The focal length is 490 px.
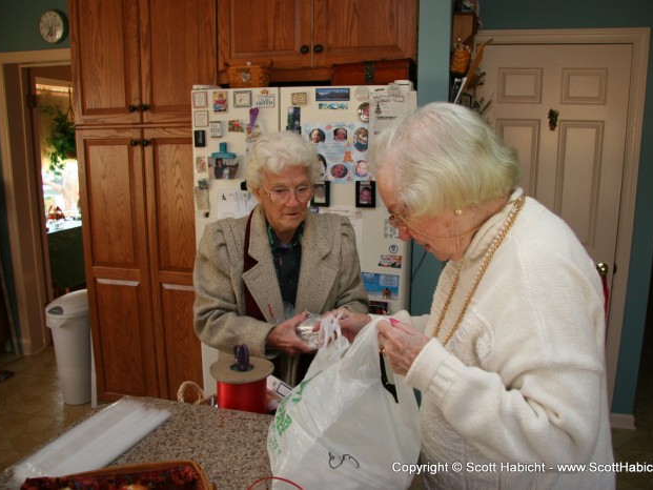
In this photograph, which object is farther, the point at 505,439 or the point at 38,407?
the point at 38,407

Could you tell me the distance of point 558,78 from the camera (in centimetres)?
273

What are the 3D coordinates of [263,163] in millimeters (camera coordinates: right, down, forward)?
(-191, -248, 1502)

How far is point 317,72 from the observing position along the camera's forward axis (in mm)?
2425

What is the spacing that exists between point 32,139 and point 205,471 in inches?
147

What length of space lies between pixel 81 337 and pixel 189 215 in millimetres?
1167

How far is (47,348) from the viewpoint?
4.05 metres

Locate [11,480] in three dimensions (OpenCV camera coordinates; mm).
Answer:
(-518, 387, 826)

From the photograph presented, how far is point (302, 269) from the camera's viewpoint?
1.55 metres

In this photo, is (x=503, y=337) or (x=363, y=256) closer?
(x=503, y=337)

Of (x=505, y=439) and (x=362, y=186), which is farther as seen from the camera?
(x=362, y=186)

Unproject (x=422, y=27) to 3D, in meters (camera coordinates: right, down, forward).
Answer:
(0.42, -0.96, 2.17)

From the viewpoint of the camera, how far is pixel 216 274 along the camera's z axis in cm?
155

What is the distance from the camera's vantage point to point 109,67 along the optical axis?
2.75 metres

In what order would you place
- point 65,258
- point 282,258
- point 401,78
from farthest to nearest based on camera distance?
point 65,258
point 401,78
point 282,258

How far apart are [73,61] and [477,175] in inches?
109

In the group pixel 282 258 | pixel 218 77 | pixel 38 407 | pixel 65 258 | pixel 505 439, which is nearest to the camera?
pixel 505 439

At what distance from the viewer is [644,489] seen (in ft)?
7.60

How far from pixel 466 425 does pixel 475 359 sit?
0.43ft

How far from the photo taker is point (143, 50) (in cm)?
267

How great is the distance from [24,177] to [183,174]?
184 centimetres

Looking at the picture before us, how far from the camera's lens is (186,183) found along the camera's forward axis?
8.83 feet

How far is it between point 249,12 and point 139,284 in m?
1.60
